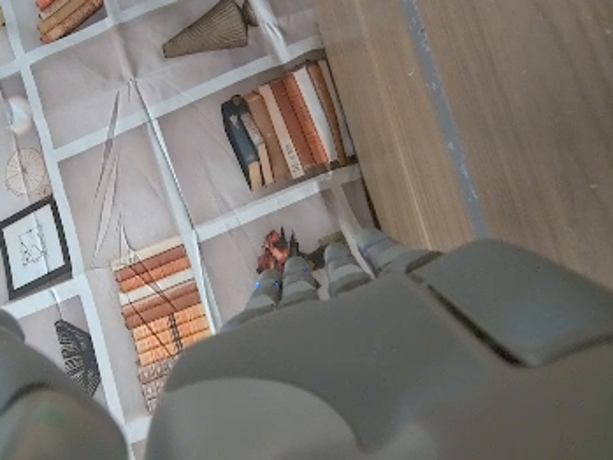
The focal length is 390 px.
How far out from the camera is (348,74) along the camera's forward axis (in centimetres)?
45.4

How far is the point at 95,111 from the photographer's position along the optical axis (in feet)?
1.66

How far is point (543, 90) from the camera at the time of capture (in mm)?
179

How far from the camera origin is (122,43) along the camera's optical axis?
0.52 meters

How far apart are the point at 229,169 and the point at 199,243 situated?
96 mm

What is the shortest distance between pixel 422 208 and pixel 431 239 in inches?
1.01

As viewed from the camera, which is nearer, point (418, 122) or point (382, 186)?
point (418, 122)

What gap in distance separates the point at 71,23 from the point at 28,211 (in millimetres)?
265

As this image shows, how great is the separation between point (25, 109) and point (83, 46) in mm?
121

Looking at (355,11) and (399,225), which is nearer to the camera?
(355,11)

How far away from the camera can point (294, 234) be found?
488mm

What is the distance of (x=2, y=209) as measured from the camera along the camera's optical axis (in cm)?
49.0

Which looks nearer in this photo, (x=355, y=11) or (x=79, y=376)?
(x=355, y=11)

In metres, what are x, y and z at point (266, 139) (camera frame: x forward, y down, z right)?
(0.503, -0.109, -0.055)

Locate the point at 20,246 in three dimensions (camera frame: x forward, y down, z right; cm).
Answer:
(48.6, 2.2, -39.9)

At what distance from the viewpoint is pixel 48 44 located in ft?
1.68

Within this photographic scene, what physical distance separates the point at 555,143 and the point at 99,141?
512 mm

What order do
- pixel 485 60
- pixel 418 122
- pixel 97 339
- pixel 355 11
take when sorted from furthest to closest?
pixel 97 339
pixel 355 11
pixel 418 122
pixel 485 60

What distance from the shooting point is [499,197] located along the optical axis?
0.24 meters

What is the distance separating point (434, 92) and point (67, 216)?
47.1 cm

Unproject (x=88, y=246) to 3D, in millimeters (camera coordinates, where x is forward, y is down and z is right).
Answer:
(486, 21, -295)

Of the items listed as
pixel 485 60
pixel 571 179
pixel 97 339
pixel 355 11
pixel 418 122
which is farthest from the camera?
pixel 97 339

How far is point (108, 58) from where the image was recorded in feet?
1.68
